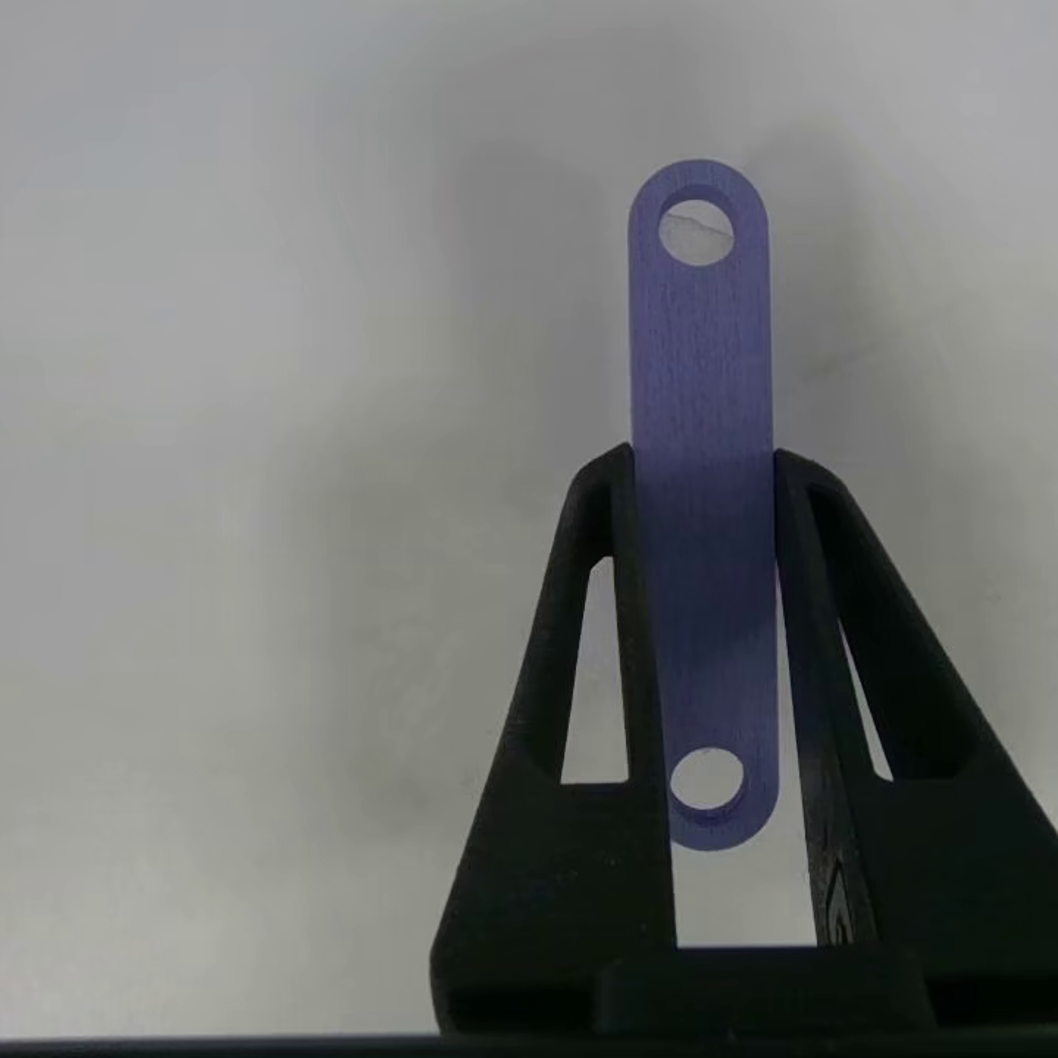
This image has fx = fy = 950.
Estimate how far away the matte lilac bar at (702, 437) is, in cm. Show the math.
Real size: about 8.9 cm
Edges: (696, 160), (712, 848)
Apparent size = sqrt((712 - 696)^2 + (848 - 160)^2) = 688 px
Depth = focal length * real size / apparent size = 950 * 8.9 / 688 = 12.3 cm
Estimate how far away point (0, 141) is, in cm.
15.3
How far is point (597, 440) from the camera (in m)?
0.149
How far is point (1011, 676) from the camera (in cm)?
14.7
